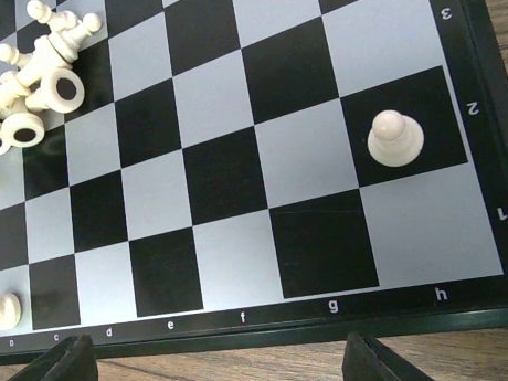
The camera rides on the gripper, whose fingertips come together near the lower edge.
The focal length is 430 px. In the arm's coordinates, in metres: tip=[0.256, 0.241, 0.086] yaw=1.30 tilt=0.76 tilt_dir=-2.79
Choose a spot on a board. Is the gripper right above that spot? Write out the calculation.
Board: at (210, 208)
Spot straight below the gripper: (300, 334)
Error right in the image ~ -0.033 m
Error up in the image ~ 0.045 m
Image right, in the arm's axes = (cos(yaw), sin(yaw)) = (cos(1.30), sin(1.30)) = (0.267, 0.964)
Image up, in the arm's axes = (-sin(yaw), cos(yaw)) = (-0.964, 0.267)
Move = error right * image right + error up * image up = -0.033 * (0.267, 0.964) + 0.045 * (-0.964, 0.267) = (-0.052, -0.020) m
Target = tip + move = (0.256, 0.241) + (-0.052, -0.020) = (0.204, 0.221) m
Distance to move = sqrt((-0.052)**2 + (-0.020)**2) = 0.056 m
Lined up (within 0.02 m)? 0.056 >= 0.02, so no
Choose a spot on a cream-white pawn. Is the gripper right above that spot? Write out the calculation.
Cream-white pawn: at (397, 138)
Spot straight below the gripper: (300, 334)
Error right in the image ~ 0.036 m
Error up in the image ~ 0.056 m
Image right, in the arm's axes = (cos(yaw), sin(yaw)) = (cos(1.30), sin(1.30)) = (0.267, 0.964)
Image up, in the arm's axes = (-sin(yaw), cos(yaw)) = (-0.964, 0.267)
Move = error right * image right + error up * image up = 0.036 * (0.267, 0.964) + 0.056 * (-0.964, 0.267) = (-0.044, 0.050) m
Target = tip + move = (0.256, 0.241) + (-0.044, 0.050) = (0.212, 0.291) m
Distance to move = sqrt((-0.044)**2 + 0.050**2) = 0.067 m
Lined up (within 0.02 m)? 0.067 >= 0.02, so no
